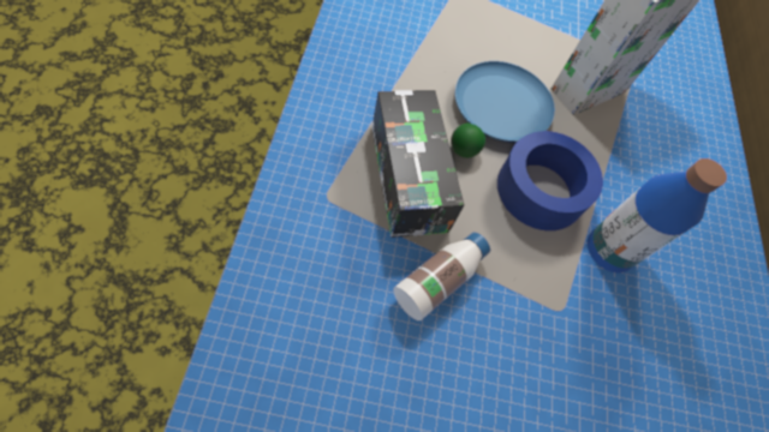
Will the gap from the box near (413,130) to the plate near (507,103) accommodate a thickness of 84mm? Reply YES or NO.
NO
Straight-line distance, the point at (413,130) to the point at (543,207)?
about 170mm
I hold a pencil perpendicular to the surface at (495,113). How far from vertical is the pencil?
about 0 degrees
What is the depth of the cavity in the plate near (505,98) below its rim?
about 14mm
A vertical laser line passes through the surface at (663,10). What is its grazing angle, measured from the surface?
about 0 degrees
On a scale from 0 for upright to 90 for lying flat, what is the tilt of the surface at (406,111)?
about 90 degrees
